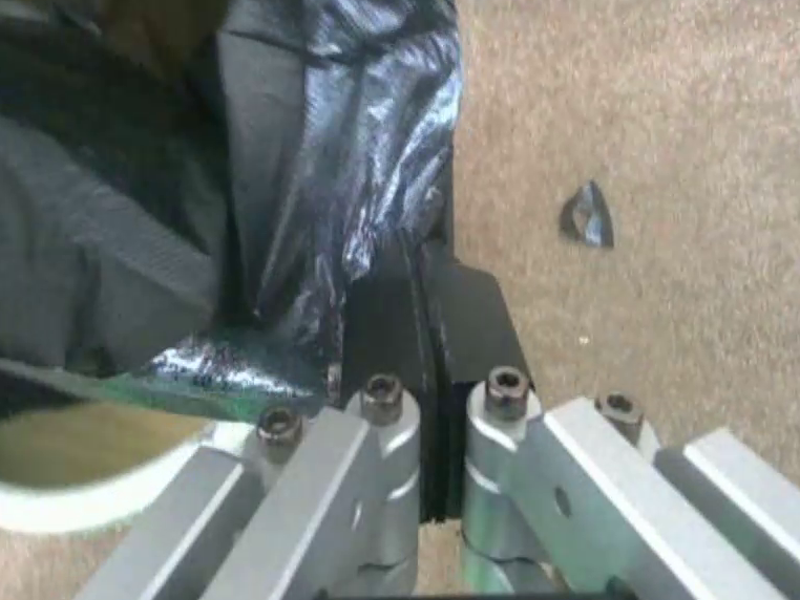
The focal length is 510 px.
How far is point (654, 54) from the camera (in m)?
0.470
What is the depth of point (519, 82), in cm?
50.2
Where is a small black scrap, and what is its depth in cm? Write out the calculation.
Location: (586, 221)
Edges: (561, 214), (609, 214)
Size in the image = 609 - 561 = 48 px
Real size: about 3.9 cm
Distance = focal length * real size / size in the image = 510 * 3.9 / 48 = 41.4 cm
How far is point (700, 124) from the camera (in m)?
0.435
